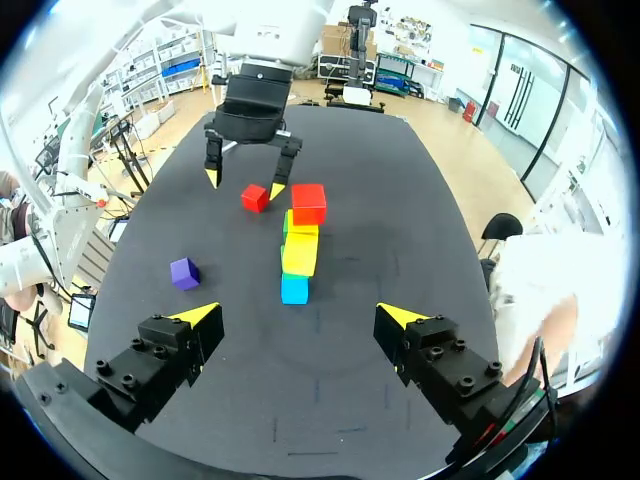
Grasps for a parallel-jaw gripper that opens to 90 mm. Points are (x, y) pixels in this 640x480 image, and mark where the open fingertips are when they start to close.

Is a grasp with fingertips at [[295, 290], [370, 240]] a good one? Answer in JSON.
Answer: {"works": false, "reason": "misses"}

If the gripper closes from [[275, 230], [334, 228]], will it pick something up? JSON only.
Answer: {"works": true}

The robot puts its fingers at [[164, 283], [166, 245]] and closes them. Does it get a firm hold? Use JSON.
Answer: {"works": false, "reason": "misses"}

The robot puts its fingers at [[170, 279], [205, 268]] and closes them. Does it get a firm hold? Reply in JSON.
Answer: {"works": true}

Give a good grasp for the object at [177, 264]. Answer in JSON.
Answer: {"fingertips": [[166, 287], [209, 261]]}

